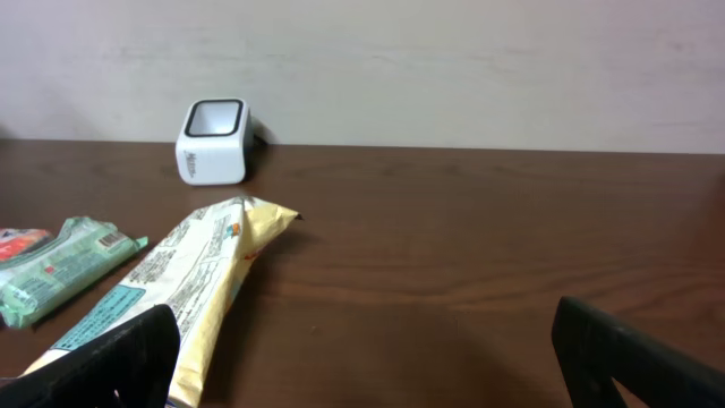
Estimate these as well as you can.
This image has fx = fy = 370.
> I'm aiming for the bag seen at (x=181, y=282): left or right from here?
left
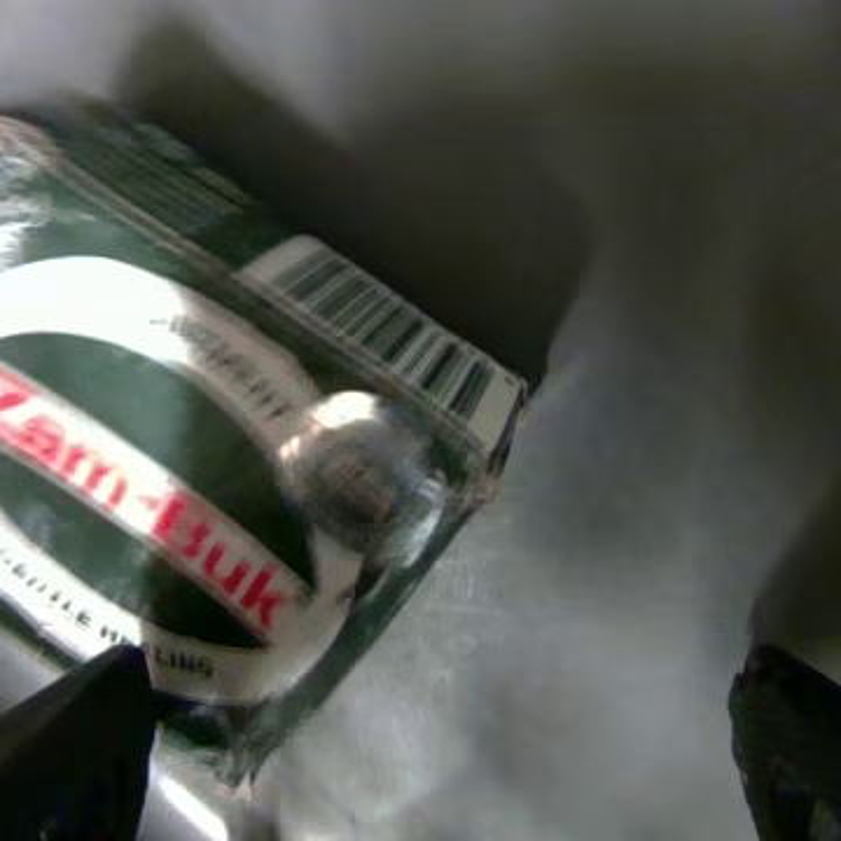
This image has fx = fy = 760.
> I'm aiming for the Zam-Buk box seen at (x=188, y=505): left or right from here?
left
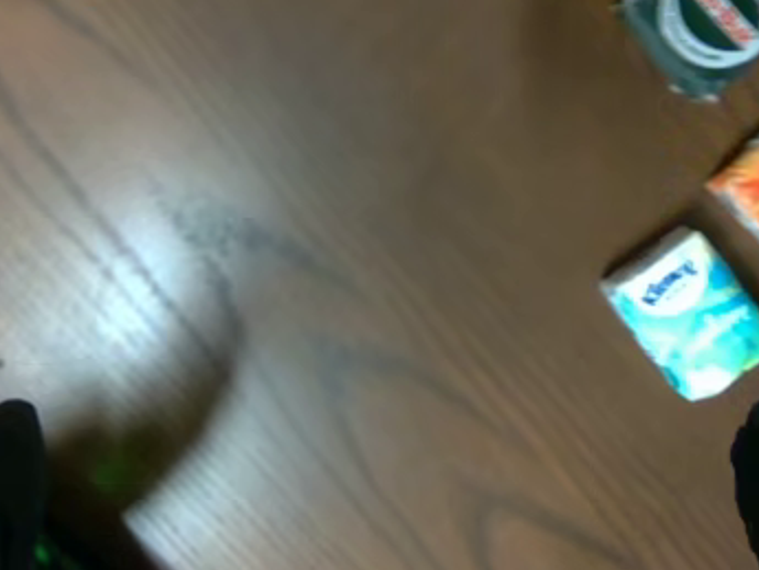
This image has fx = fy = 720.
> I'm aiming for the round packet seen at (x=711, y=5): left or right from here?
right
